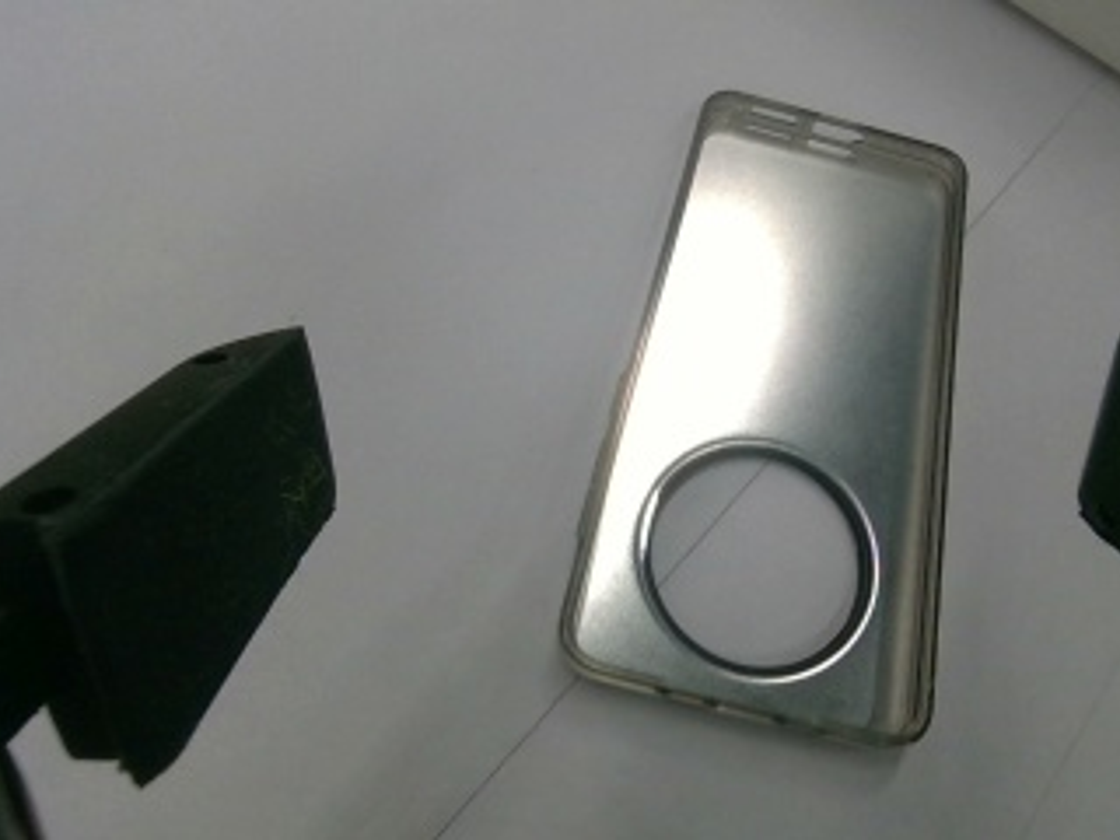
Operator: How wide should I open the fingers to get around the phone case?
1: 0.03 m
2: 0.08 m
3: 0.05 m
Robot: 2
